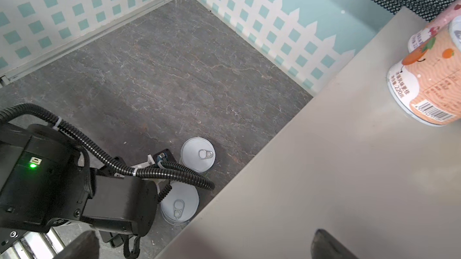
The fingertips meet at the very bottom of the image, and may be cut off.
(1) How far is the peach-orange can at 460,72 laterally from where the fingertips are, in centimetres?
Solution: Right: 21.1 cm.
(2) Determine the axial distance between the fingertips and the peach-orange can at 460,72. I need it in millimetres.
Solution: ~112 mm.
